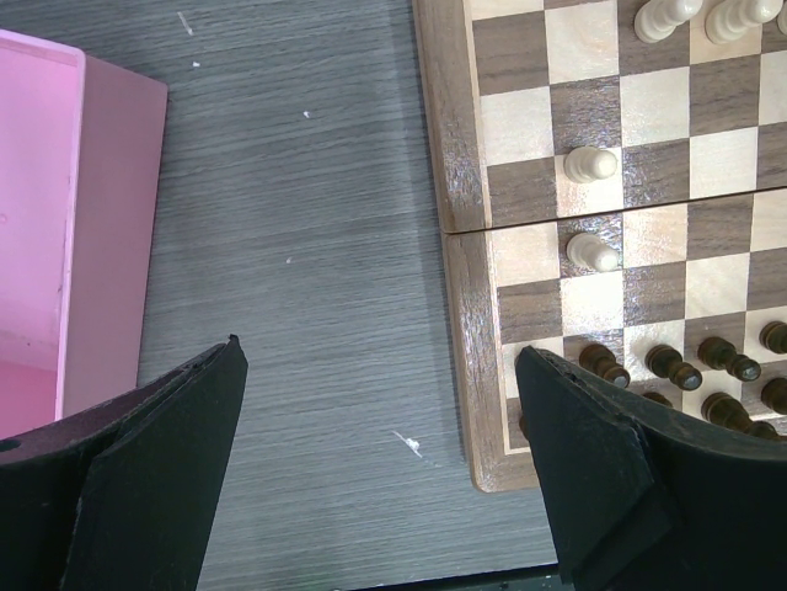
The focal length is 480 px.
Camera's-eye view: which sideways move, right or left, would risk hitting the dark pawn at [665, 362]?
=> Right.
Which side edge of the image, left or right, would the pink tray at [80, 117] reach if pushed sideways along the longest route out?
=> Right.
Seen from the camera, to align the gripper with the dark pawn at [665, 362], should I move the dark pawn at [665, 362] right or left?
=> Left.
